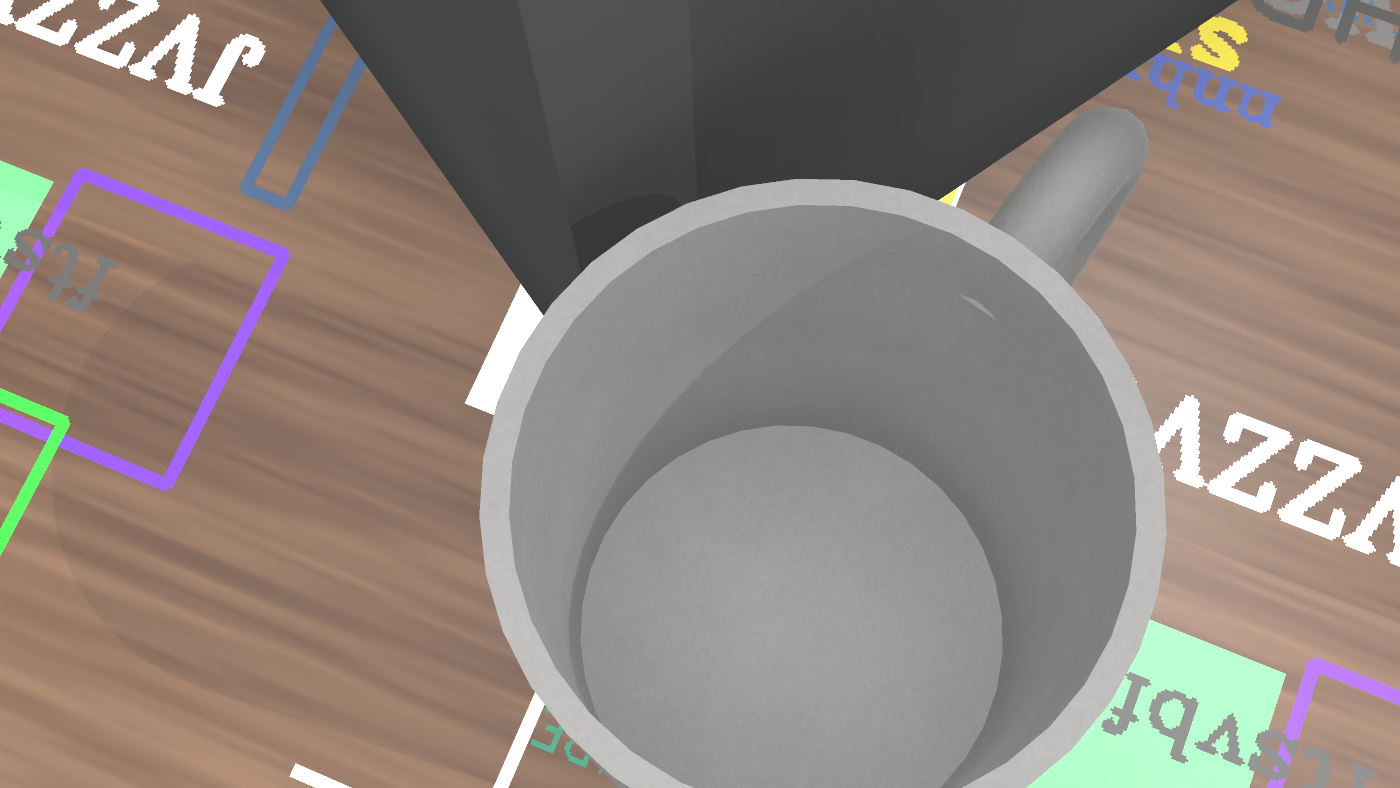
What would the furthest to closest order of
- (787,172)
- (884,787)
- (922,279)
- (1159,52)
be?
(1159,52)
(884,787)
(787,172)
(922,279)

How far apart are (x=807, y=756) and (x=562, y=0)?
0.140 meters

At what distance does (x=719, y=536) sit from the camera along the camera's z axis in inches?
10.61

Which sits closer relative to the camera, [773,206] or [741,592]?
[773,206]

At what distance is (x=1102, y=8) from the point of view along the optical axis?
25.5cm

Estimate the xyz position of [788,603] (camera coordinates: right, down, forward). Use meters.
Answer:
(0.013, 0.032, 0.266)

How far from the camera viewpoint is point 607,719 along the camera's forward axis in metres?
0.262

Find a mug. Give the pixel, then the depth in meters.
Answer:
(833, 486), 0.271 meters

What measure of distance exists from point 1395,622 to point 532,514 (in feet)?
0.473

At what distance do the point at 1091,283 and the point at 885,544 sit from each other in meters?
0.056

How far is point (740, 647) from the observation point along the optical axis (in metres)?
0.265

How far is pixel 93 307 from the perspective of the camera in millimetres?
286

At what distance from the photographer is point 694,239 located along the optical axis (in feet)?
0.623

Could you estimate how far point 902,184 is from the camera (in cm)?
26.8

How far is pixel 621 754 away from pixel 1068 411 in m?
0.065

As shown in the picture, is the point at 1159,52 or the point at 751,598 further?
the point at 1159,52

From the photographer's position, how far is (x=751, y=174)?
223 millimetres

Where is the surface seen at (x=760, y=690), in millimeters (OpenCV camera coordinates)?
(9, 44, 263)
